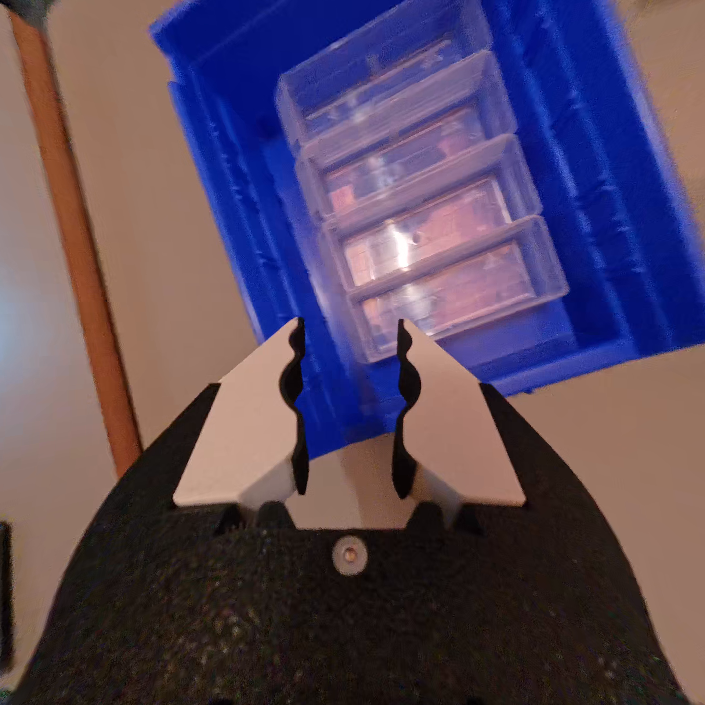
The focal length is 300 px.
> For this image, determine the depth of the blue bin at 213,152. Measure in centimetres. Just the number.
19.4
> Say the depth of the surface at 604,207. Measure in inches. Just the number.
6.4
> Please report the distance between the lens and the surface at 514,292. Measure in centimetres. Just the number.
23.7
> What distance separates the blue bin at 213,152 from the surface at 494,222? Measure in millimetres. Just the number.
210
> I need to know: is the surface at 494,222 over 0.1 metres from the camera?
Yes
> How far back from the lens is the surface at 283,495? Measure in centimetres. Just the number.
7.3
